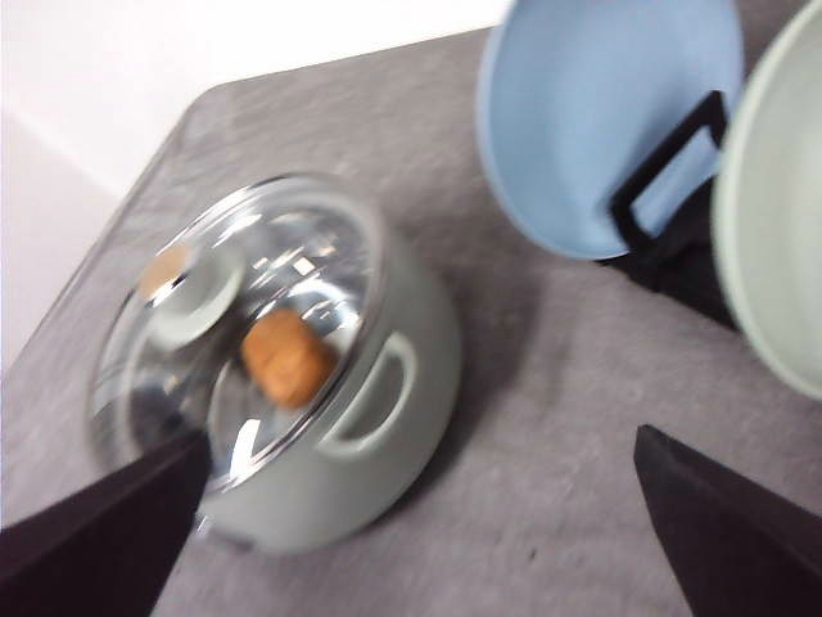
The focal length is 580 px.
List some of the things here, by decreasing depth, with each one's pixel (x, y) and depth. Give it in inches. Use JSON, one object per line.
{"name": "glass pot lid", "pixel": [242, 330], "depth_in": 18.9}
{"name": "orange food piece", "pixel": [283, 356], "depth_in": 15.9}
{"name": "black dish rack", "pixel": [678, 264], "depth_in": 15.4}
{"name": "blue plate", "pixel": [573, 95], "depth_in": 15.0}
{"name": "light green plate", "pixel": [767, 202], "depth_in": 10.3}

